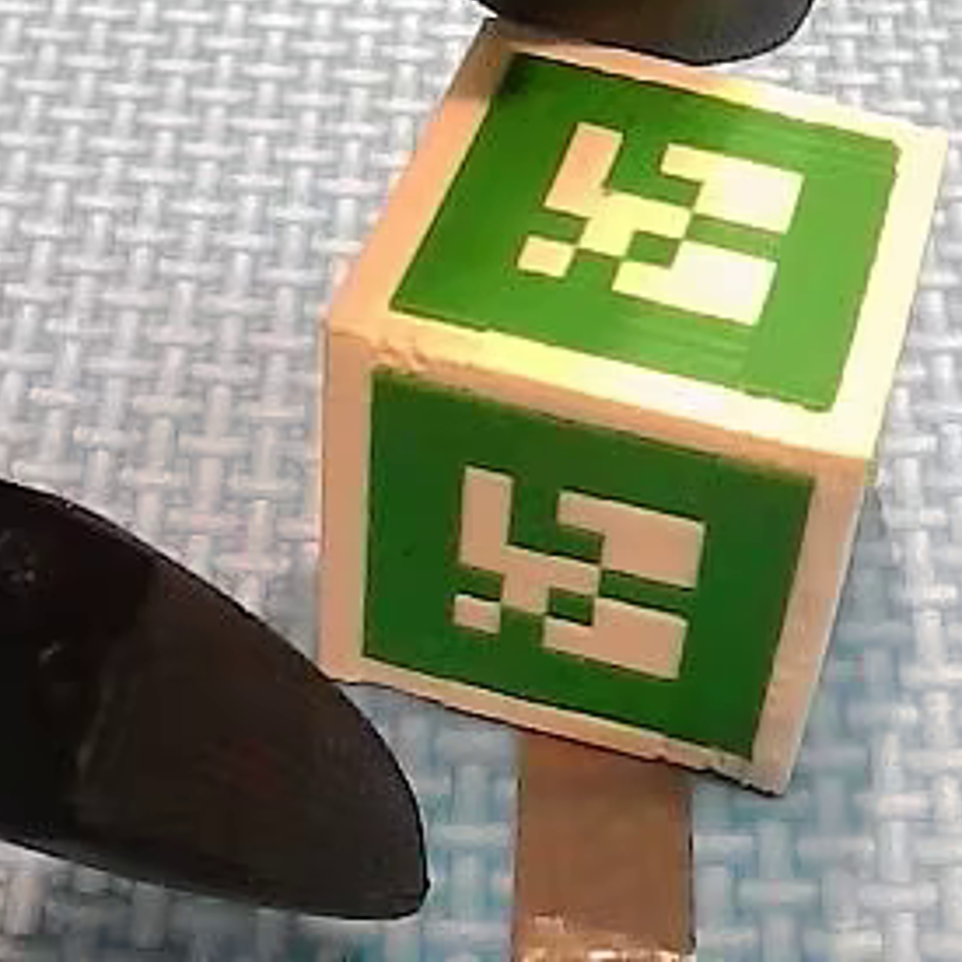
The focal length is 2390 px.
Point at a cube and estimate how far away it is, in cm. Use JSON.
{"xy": [620, 316], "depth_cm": 13.8}
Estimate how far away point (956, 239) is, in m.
0.200
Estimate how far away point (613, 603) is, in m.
0.144
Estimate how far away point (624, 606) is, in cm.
14.4
